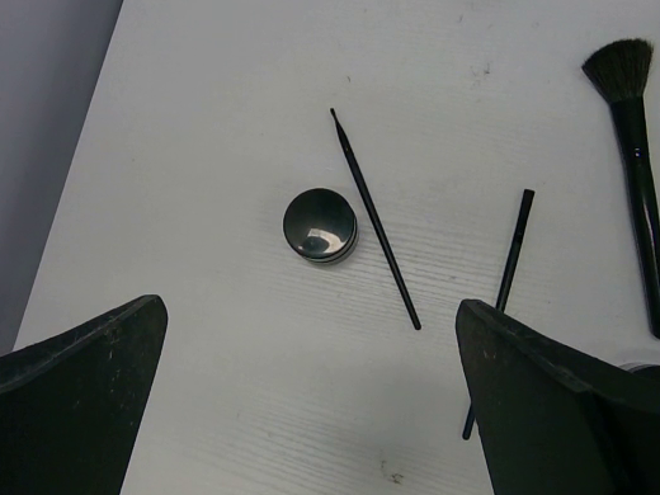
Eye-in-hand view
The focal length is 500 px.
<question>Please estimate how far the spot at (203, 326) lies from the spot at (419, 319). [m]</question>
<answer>~0.145 meters</answer>
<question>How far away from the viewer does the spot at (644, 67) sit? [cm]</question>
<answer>~31.2 centimeters</answer>
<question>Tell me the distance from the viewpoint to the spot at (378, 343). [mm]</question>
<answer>~320 millimeters</answer>
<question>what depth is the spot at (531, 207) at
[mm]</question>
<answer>~319 millimeters</answer>
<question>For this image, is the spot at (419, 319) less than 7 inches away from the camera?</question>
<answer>No</answer>
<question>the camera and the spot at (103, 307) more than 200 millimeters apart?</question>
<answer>Yes</answer>
